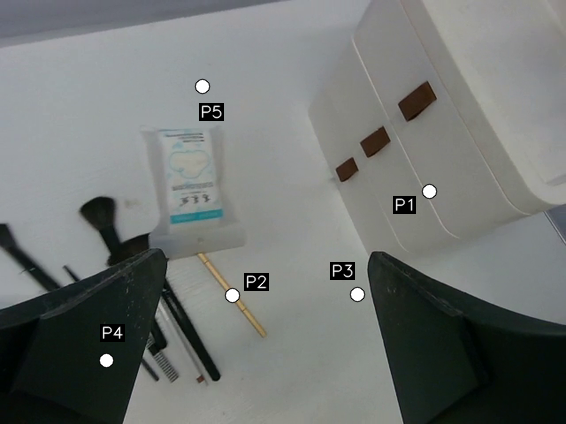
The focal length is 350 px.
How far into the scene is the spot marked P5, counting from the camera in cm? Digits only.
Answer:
50
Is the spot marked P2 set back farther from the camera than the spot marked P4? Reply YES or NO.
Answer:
YES
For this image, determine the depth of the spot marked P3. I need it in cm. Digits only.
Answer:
46
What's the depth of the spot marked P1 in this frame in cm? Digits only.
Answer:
38
